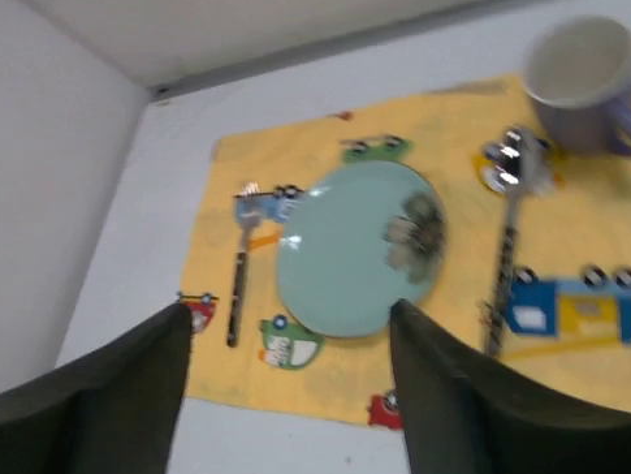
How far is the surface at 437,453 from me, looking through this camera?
9.8 cm.
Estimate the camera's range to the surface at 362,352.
49.9 cm.
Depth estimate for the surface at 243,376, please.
56.7 cm.
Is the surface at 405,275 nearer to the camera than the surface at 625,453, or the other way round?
The surface at 625,453.
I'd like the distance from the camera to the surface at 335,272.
54.7 cm.
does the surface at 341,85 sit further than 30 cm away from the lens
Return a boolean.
True
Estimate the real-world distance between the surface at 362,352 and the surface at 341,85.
35.1 cm.
